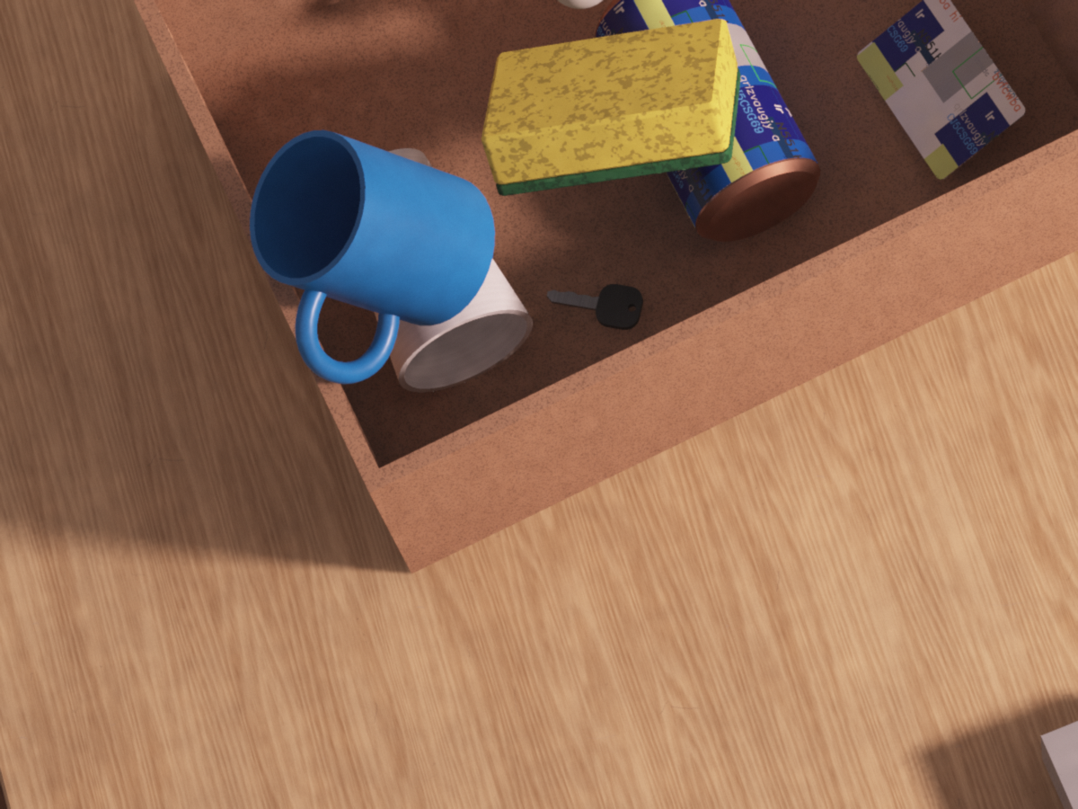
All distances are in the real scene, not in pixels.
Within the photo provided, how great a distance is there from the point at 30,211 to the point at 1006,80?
0.489 m

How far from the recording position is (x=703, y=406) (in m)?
1.903

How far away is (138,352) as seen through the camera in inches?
78.11

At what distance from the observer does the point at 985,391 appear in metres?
1.920

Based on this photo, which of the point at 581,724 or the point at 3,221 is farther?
the point at 3,221

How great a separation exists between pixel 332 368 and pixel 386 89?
0.773 ft

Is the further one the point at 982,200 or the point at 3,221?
the point at 3,221

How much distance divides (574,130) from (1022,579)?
0.296m

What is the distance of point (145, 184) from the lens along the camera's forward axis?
6.610 feet

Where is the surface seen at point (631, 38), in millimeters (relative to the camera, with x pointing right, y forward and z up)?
(43, 1906, 173)

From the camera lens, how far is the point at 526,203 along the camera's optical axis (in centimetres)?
198.1

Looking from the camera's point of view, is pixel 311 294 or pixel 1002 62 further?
pixel 1002 62

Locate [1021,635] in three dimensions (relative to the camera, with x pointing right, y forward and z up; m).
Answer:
(0.224, 1.877, -0.107)

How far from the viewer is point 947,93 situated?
1.953 meters

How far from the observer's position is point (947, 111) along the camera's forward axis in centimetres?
195.0

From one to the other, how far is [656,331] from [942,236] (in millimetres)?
169

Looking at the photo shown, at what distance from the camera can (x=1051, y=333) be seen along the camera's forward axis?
1926 mm
